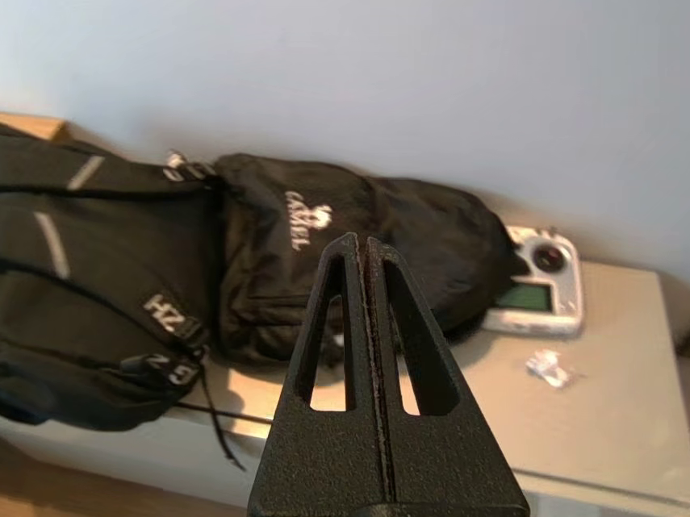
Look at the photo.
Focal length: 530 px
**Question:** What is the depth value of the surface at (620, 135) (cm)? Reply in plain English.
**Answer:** The distance between the lens and the surface at (620, 135) is 63.1 centimeters.

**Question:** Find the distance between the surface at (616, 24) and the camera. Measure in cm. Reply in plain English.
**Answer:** Along the camera's viewing axis, the surface at (616, 24) is 53.4 centimeters out.

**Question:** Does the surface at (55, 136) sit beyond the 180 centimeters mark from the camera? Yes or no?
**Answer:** No

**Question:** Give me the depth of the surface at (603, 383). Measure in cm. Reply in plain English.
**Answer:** Measured from the camera, the surface at (603, 383) is 67.3 centimeters away.

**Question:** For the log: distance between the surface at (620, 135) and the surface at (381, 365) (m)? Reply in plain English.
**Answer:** The surface at (620, 135) and the surface at (381, 365) sit about 0.644 meters from each other.

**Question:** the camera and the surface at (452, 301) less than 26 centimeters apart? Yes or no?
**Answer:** No

